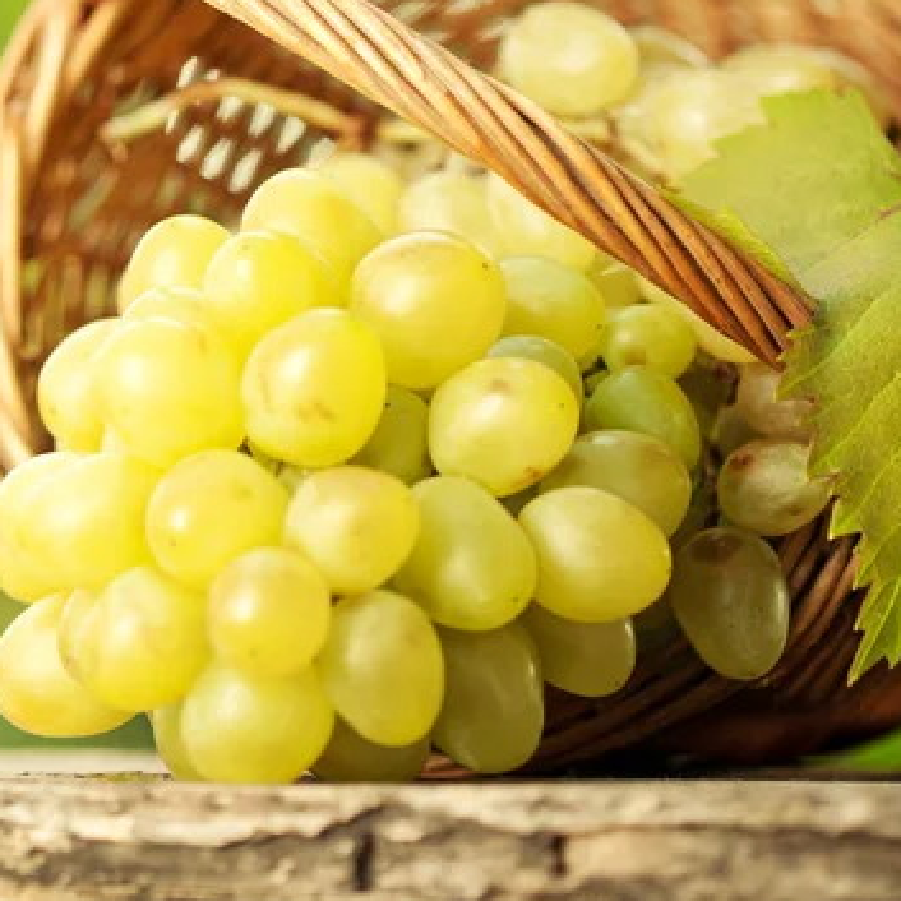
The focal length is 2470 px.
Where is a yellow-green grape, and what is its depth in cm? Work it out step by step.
Pixel: (82, 521)
Edge pixels: (24, 560), (156, 473)
Span in pixels = √((156 − 24)² + (560 − 473)²) = 158 px
Actual span ≈ 2.4 cm
Distance from the camera = focal length × actual span ÷ span in pixels = 2470 × 2.4 ÷ 158 = 37.5 cm
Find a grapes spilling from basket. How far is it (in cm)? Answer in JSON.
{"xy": [404, 455], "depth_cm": 38.5}
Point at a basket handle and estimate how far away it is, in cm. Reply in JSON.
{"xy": [402, 88], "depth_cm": 36.0}
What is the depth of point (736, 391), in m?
0.432
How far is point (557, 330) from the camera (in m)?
0.407
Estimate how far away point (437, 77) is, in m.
0.359
